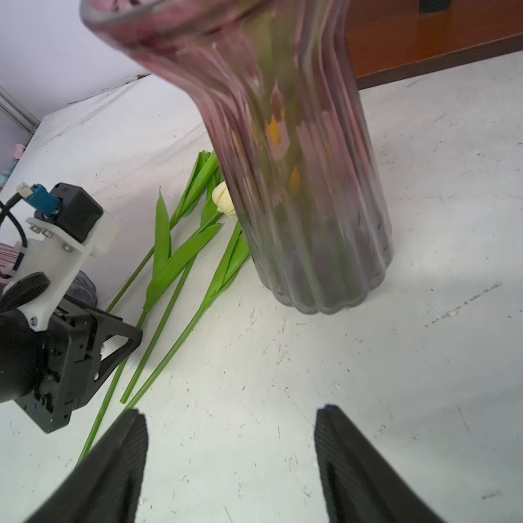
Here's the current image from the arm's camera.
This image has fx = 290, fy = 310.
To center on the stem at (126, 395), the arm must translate left.
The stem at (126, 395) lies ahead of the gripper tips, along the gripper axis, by 5.0 inches.
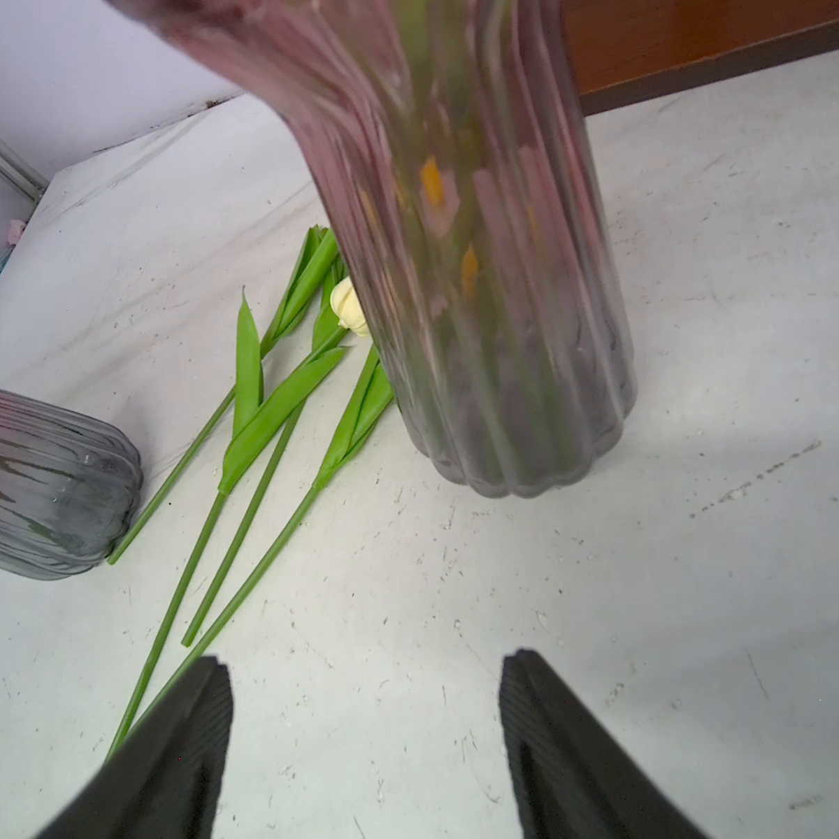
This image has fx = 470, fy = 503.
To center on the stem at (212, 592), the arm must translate left.
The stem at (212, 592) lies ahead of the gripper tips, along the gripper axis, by 5.3 inches.
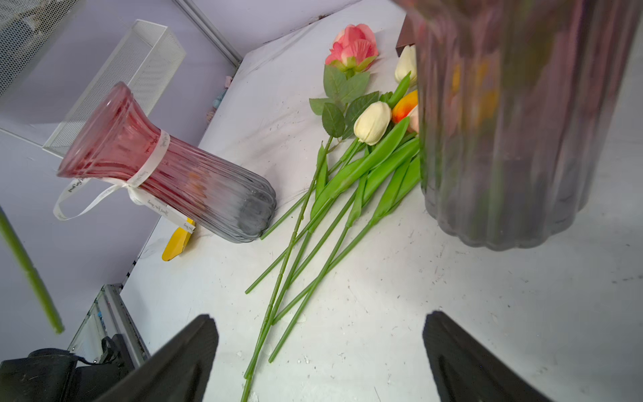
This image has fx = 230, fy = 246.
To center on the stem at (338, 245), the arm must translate right.
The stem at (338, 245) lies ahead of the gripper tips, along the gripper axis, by 5.7 inches.
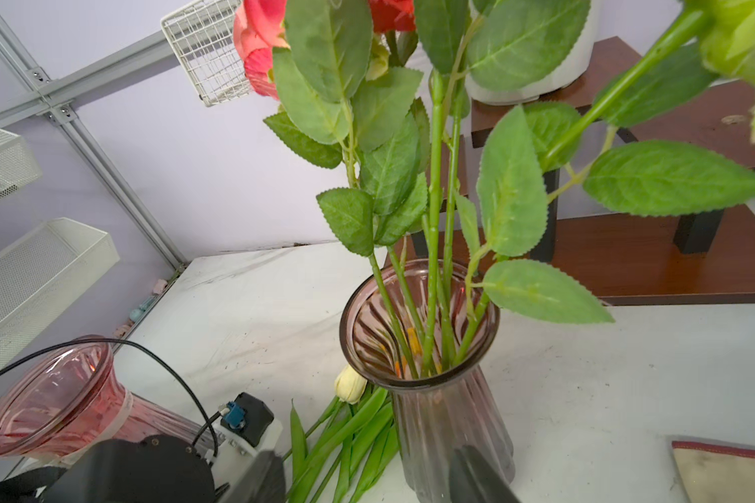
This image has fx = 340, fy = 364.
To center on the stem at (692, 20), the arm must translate right.
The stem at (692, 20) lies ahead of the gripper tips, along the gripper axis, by 2.7 inches.
